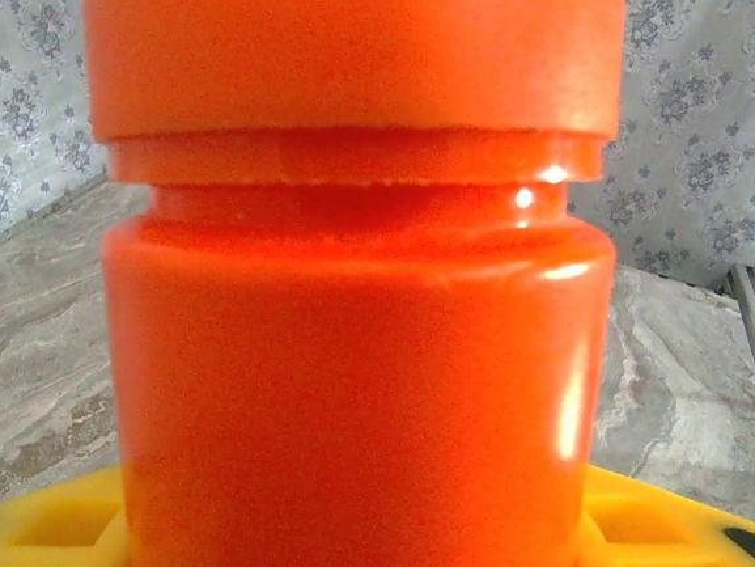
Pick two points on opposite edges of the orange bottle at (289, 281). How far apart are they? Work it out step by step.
Actual size: about 5.1 cm
Endpoints: (106, 281), (610, 281)
Size in the image = 610 - 106 = 504 px
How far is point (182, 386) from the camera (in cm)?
4.8
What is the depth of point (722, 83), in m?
0.50
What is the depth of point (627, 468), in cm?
37.5
